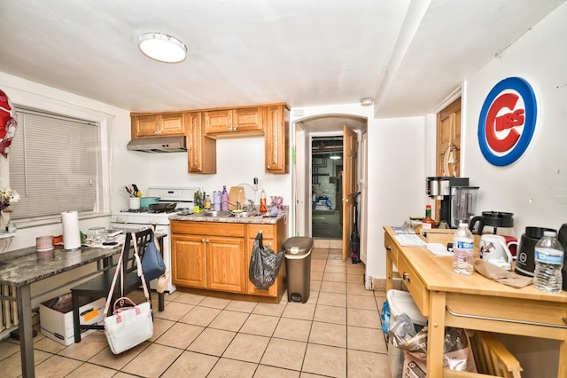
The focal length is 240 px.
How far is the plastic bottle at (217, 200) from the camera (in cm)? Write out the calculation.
Edge pixels: (217, 190), (216, 211)
True size ≈ 27.1 cm
Size in the image = √((217 - 216)² + (211 - 190)²) = 21 px
Distance from the camera = focal length × true size / size in the image = 240 × 27.1 / 21 = 309.7 cm
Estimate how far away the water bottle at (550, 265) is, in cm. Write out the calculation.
Edge pixels: (550, 231), (547, 292)
True size ≈ 23.7 cm
Size in the image = √((550 - 547)² + (292 - 231)²) = 61 px
Distance from the camera = focal length × true size / size in the image = 240 × 23.7 / 61 = 93.2 cm
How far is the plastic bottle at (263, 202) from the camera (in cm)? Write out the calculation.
Edge pixels: (263, 188), (263, 213)
True size ≈ 31.9 cm
Size in the image = 213 - 188 = 25 px
Distance from the camera = focal length × true size / size in the image = 240 × 31.9 / 25 = 306.2 cm
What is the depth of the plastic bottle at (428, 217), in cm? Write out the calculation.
Edge pixels: (429, 204), (428, 229)
True size ≈ 19.4 cm
Size in the image = √((429 - 428)² + (229 - 204)²) = 25 px
Distance from the camera = focal length × true size / size in the image = 240 × 19.4 / 25 = 186.2 cm
